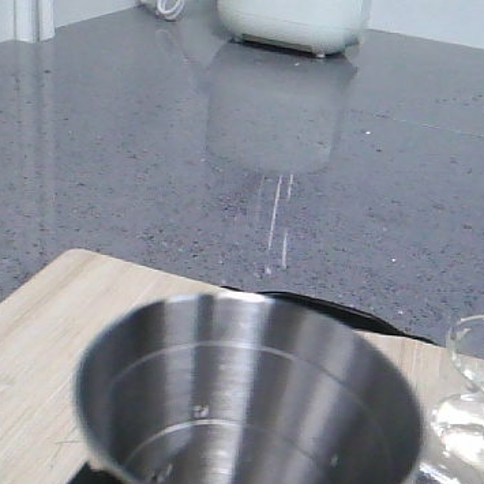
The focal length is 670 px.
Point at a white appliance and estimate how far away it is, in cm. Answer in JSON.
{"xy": [321, 27], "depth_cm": 92.0}
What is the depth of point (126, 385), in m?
0.108
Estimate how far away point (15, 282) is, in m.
0.349
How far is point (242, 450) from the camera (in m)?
0.121
